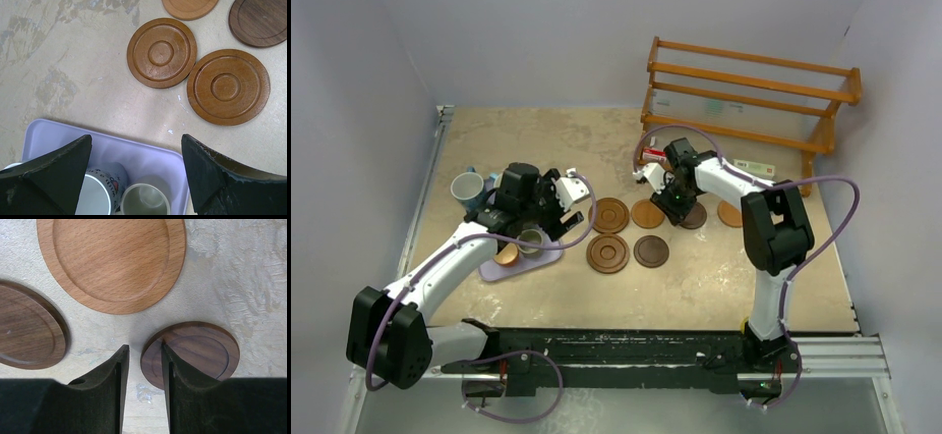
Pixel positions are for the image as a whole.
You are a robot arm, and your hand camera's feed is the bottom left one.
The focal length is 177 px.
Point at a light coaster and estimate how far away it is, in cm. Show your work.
Location: (112, 260)
Edges: (47, 266), (182, 266)
Size in the image = 182 - 47 = 135 px
Actual size: about 8.7 cm
Depth = focal length * actual size / size in the image = 177 * 8.7 / 135 = 11.4 cm
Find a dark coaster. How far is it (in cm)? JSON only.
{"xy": [202, 349], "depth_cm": 15.3}
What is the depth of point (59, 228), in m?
0.101
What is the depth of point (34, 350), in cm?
15.7
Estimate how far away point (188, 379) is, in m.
0.076
